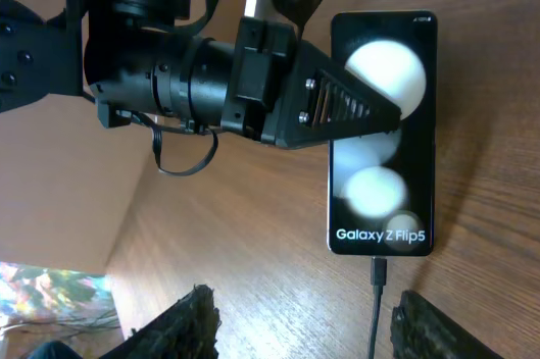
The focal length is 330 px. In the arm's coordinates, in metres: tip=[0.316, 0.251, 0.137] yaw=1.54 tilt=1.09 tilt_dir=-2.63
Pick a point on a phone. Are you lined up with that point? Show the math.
Phone: pixel (380, 195)
Where the gripper would land, going straight down: (490, 321)
Offset right in the image ≈ -0.041 m
Offset up in the image ≈ 0.078 m
Image right, in the arm's axes = (cos(yaw), sin(yaw)) = (cos(1.54), sin(1.54)) = (0.031, 1.000)
Image up, in the arm's axes = (-sin(yaw), cos(yaw)) = (-1.000, 0.031)
Move = offset right * image right + offset up * image up = -0.041 * (0.031, 1.000) + 0.078 * (-1.000, 0.031) = (-0.079, -0.039) m
Goal = tip + move = (0.316, 0.251) + (-0.079, -0.039) = (0.237, 0.212) m
Distance to move = sqrt((-0.079)^2 + (-0.039)^2) = 0.088 m
Lined up (within 0.02 m)? 0.088 >= 0.02, so no
